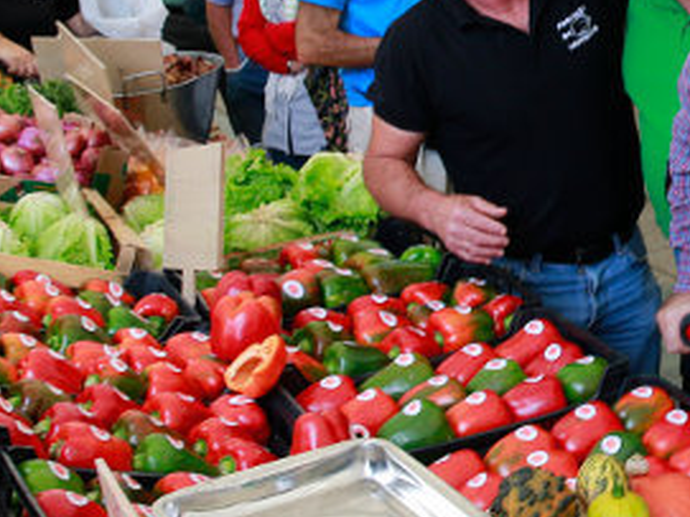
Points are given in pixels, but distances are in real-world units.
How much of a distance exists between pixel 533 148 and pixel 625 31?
38 centimetres

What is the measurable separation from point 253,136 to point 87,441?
3.95 metres

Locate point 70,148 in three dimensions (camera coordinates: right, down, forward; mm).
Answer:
(-920, -368, 4930)

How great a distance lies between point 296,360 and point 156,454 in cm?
50

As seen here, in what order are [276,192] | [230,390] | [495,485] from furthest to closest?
[276,192] > [230,390] > [495,485]

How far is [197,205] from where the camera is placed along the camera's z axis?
3690 millimetres

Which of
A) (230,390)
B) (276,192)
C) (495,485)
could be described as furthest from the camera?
(276,192)

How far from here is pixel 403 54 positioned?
11.7 feet

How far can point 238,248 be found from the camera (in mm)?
4212

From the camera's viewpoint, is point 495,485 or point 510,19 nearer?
point 495,485

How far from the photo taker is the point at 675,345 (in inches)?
115

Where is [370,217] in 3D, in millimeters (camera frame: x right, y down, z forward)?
(83, -128, 4444)

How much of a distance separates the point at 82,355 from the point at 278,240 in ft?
3.48

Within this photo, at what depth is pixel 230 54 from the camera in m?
6.73

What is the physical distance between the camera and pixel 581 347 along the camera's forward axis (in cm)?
313

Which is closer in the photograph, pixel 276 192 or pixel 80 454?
pixel 80 454

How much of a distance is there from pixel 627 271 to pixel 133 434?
142 centimetres

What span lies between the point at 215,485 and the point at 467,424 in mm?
594

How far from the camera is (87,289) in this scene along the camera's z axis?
12.7 feet

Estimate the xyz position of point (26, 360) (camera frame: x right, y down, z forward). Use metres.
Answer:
(-0.71, 0.23, 3.26)

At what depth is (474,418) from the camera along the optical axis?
282 centimetres

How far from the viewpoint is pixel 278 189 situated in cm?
459

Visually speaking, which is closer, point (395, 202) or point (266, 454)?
point (266, 454)
